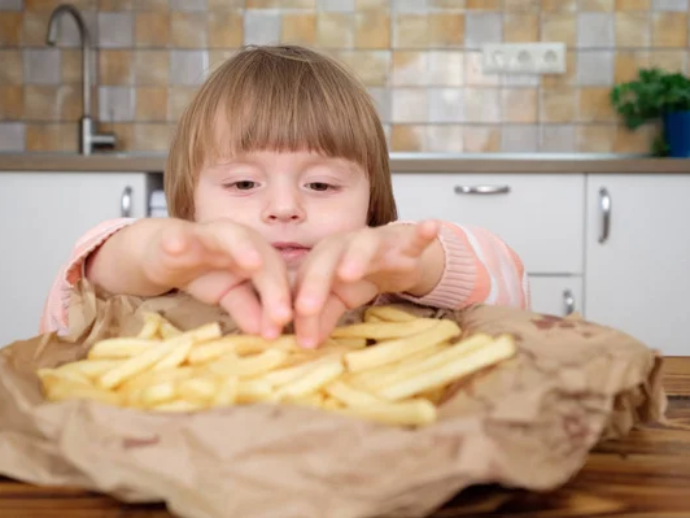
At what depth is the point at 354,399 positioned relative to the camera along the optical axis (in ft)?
1.69

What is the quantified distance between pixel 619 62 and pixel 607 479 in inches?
115

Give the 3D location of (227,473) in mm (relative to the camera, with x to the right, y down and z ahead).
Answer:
(-60, 109, 442)

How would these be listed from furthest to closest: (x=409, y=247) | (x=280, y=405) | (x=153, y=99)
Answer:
(x=153, y=99) → (x=409, y=247) → (x=280, y=405)

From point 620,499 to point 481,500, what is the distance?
0.08 metres

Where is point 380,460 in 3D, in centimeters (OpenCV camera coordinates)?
(2, 10, 44)

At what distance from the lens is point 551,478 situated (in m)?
0.49

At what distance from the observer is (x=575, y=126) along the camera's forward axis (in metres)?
3.22

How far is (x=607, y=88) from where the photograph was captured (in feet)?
10.5

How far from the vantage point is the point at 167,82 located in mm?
3263

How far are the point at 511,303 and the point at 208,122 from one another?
0.44 m

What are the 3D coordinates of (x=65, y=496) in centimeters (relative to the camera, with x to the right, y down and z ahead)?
(-16, 14, 51)

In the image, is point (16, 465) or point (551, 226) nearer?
point (16, 465)

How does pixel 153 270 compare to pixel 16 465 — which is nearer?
pixel 16 465

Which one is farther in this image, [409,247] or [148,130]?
[148,130]

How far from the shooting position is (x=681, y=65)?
3.19 meters

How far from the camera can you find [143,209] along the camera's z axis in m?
2.56

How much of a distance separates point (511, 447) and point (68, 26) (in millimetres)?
3134

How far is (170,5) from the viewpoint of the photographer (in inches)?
127

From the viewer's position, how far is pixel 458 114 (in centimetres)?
324

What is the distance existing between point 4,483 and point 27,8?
309cm

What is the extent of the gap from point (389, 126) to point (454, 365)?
2.76 meters

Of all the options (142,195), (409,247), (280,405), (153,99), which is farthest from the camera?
(153,99)
